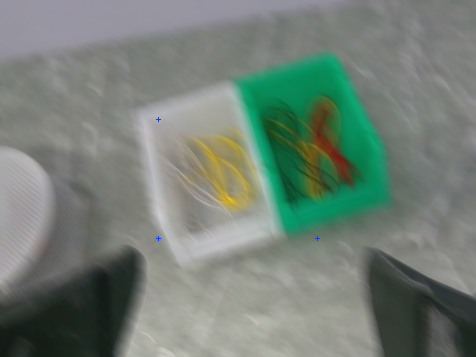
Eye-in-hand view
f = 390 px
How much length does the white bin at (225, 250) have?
approximately 18.5 centimetres

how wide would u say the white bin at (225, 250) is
approximately 11.9 centimetres

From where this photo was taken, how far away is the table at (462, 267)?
approximately 41.4 centimetres

